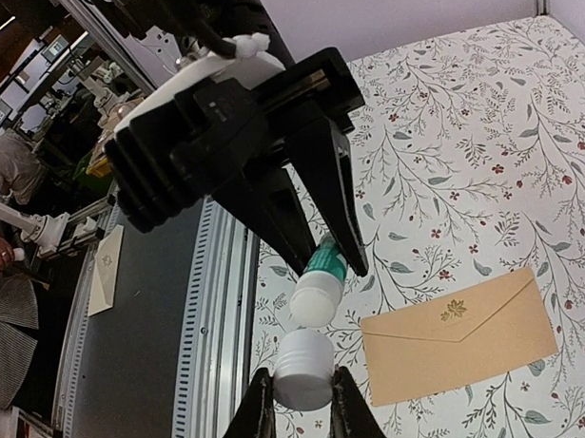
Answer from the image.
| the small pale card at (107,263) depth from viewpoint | 664 millimetres |
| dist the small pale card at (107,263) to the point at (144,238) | 112 millimetres |
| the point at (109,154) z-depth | 65 millimetres |
